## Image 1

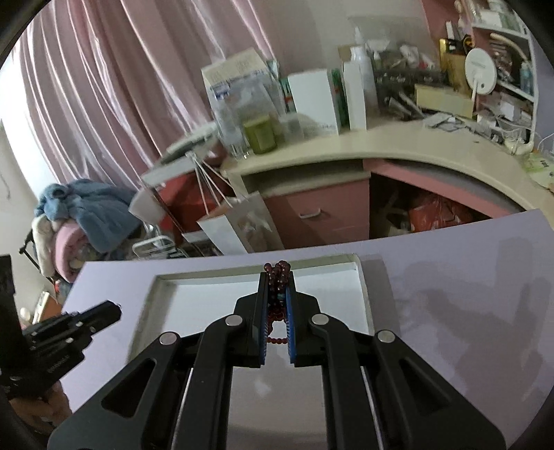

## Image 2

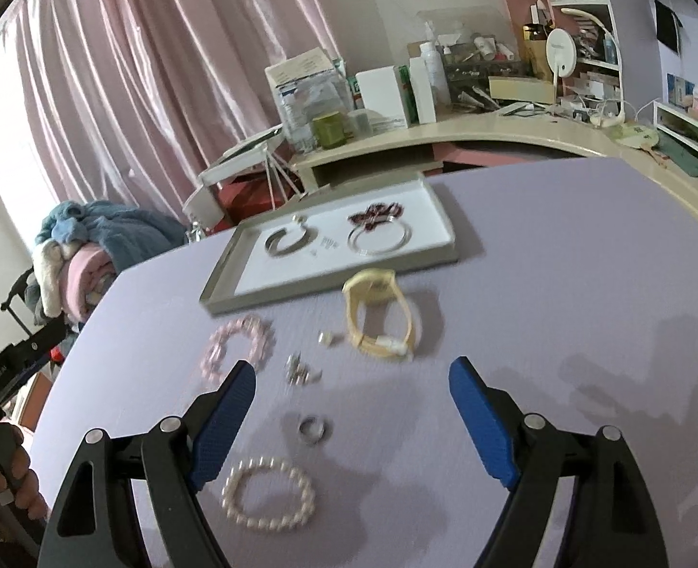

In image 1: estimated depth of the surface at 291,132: 56.3 cm
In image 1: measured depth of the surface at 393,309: 18.6 cm
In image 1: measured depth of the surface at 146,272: 34.6 cm
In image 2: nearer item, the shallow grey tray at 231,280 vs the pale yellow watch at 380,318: the pale yellow watch
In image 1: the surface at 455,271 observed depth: 18.1 cm
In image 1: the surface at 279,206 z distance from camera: 63.3 cm
